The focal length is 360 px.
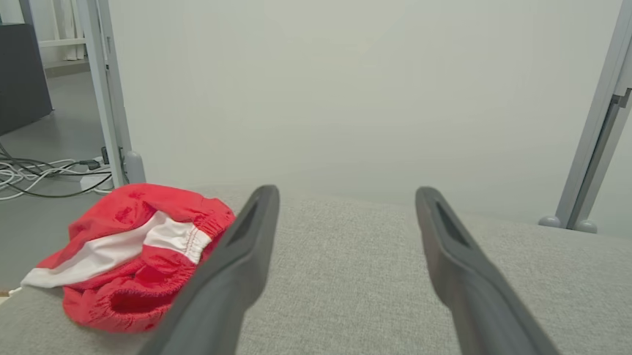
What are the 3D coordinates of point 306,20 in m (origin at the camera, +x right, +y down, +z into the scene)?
(-0.017, -0.294, 0.677)

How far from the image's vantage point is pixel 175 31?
2.529 ft

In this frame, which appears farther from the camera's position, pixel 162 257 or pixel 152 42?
pixel 152 42

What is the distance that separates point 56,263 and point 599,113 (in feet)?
2.58

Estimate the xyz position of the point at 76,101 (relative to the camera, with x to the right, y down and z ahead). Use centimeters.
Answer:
(-139.5, -44.5, 222.1)

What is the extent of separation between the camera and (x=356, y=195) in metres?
0.78

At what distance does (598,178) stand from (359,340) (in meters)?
0.63

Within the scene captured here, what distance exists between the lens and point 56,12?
310.9 cm

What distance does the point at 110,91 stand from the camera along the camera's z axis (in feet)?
3.14

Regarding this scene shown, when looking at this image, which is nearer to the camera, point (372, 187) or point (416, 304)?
point (416, 304)

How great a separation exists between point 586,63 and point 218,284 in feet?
2.32

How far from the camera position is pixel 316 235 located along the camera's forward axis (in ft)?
1.26

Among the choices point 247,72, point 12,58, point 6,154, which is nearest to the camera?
point 247,72

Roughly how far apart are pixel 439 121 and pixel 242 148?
1.437ft

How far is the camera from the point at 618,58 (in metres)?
0.54

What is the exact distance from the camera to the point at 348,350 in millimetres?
247

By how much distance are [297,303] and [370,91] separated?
496mm

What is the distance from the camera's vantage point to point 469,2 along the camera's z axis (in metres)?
0.58

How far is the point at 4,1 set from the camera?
2.56m

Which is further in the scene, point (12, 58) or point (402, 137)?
point (12, 58)

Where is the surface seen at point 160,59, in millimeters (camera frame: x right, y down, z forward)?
(-334, -255, 810)

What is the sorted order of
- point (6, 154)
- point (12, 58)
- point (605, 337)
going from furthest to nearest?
1. point (12, 58)
2. point (6, 154)
3. point (605, 337)
